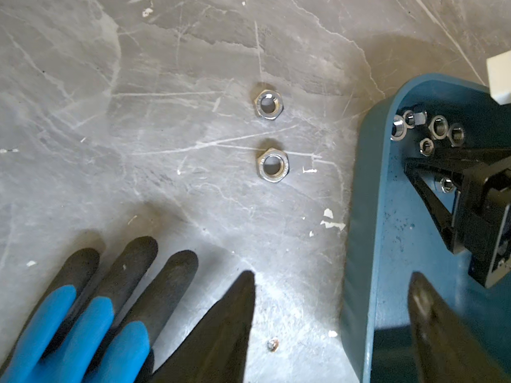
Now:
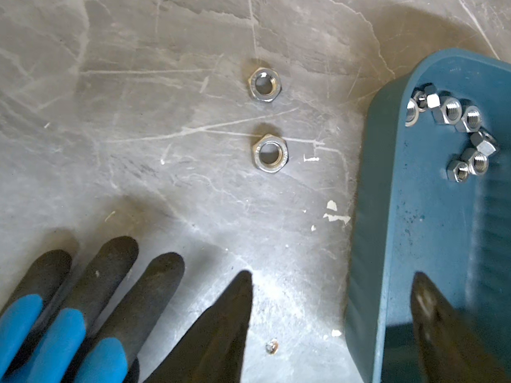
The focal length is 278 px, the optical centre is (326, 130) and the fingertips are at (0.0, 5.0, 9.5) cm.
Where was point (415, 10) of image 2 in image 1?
[402, 38]
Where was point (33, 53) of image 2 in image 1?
[74, 79]
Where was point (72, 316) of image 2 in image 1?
[103, 303]
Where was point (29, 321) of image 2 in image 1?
[65, 308]
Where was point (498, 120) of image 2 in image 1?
[479, 136]
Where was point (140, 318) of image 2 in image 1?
[161, 304]
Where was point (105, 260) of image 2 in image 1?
[131, 255]
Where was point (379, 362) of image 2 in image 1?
[368, 363]
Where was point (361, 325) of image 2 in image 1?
[356, 326]
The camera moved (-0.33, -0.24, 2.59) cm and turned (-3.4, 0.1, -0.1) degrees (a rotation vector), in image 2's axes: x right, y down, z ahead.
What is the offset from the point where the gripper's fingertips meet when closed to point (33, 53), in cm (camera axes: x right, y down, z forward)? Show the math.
Same point in image 1: (74, 79)
Lens distortion: small
Corrected for the turn = (74, 79) rotated by (3.4, -0.1, 0.1) degrees = (70, 61)
Disparity in x = 70 − 33 = 37 px
Pixels from centre = 70 − 326 = -256 px
Depth = (focal length × move right − pixels from centre × move ahead) ÷ disparity = (278 × (-0.33) − (-256) × 2.59) ÷ 37 = (-91.74 − (-663.04)) ÷ 37 = 571.3 ÷ 37 = 15.4 cm
Right of the camera ≈ -16.3 cm
Down from the camera ≈ -4.0 cm
From the fingertips = (right, down, depth) − fingertips = (-16.3, -4.0, 15.4) − (0.0, 5.0, 9.5) = (-16.3, -9.0, 5.9) cm
If I closed now, would that point be between the fingertips? no
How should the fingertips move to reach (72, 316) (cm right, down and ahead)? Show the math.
Same point in image 1: (103, 303)
Lens distortion: small
Corrected for the turn = (103, 303) rotated by (3.4, -0.1, 0.1) degrees = (110, 281)
Disparity in x = 110 − 72 = 38 px
Pixels from centre = 110 − 326 = -216 px
Depth = (focal length × move right − pixels from centre × move ahead) ÷ disparity = (278 × (-0.33) − (-216) × 2.59) ÷ 38 = (-91.74 − (-559.44)) ÷ 38 = 467.7 ÷ 38 = 12.3 cm
Right of the camera ≈ -11.3 cm
Down from the camera ≈ 7.8 cm
From the fingertips = (right, down, depth) − fingertips = (-11.3, 7.8, 12.3) − (0.0, 5.0, 9.5) = (-11.3, 2.8, 2.8) cm
If I closed now, would that point be between the fingertips? no
